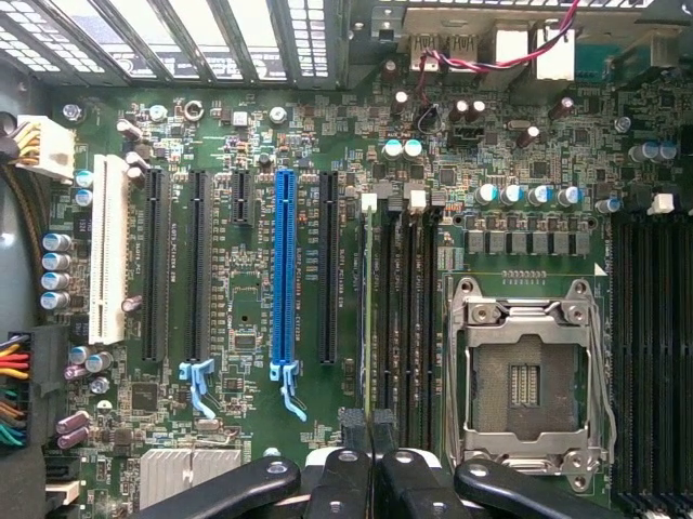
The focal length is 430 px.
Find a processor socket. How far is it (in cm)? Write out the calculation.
Position in the image: (525, 372)
Endpoints: (446, 382), (601, 386)
Size in pixels = √((601 − 446)² + (386 − 382)²) = 155 px
Actual size ≈ 7.7 cm
Distance from the camera = focal length × actual size / size in pixels = 430 × 7.7 / 155 = 21.4 cm
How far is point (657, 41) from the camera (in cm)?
19.2
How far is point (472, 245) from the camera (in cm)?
20.6
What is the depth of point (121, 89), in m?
0.21
